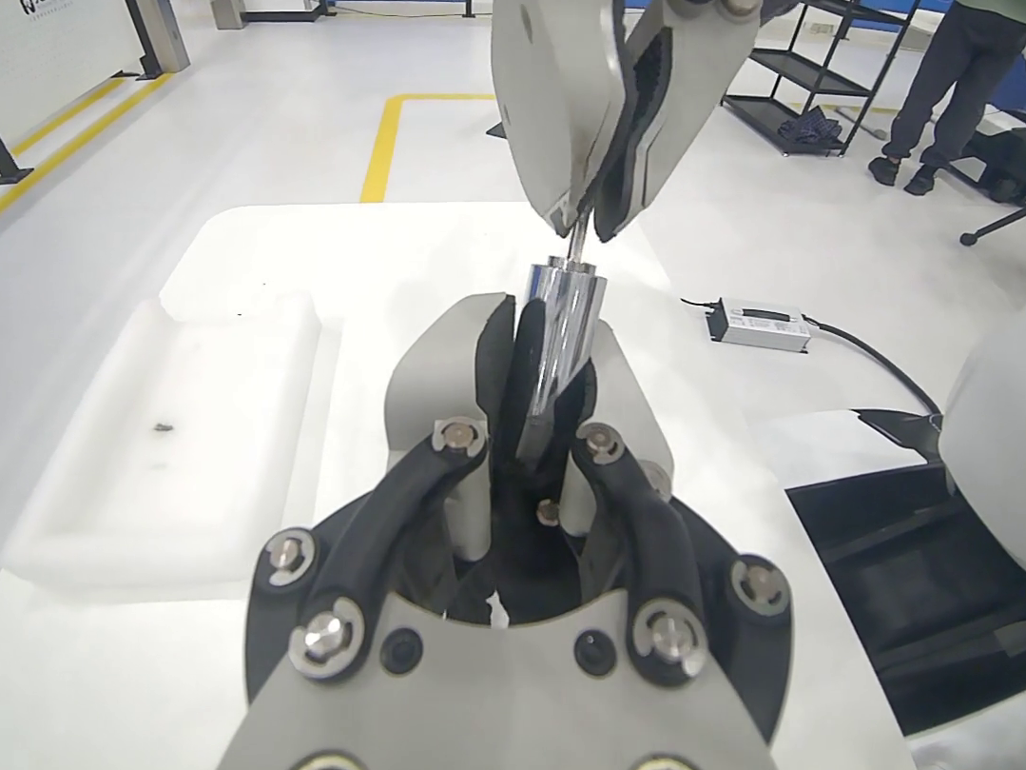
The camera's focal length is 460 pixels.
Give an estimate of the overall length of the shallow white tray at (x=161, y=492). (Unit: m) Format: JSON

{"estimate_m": 0.263}

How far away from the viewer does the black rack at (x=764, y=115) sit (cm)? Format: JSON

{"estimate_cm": 265.1}

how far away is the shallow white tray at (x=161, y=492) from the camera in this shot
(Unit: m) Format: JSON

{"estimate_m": 0.331}

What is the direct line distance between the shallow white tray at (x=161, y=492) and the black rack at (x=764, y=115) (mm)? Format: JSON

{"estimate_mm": 3265}

